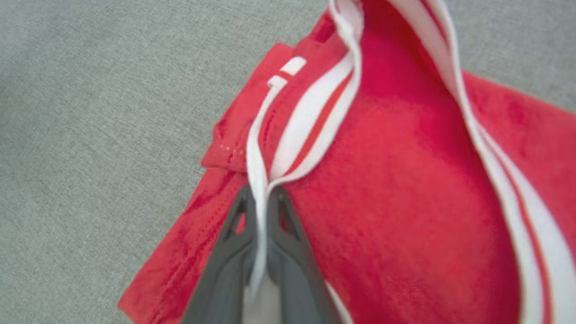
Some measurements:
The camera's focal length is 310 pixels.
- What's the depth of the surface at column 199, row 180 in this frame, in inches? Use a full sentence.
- The range from the camera to the surface at column 199, row 180 is 5.9 in.
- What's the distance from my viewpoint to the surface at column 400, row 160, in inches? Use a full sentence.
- From the lens, the surface at column 400, row 160 is about 5.0 in away.
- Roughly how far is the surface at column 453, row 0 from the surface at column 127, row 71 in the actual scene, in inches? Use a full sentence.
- Taking depth into account, the surface at column 453, row 0 and the surface at column 127, row 71 are 7.4 in apart.
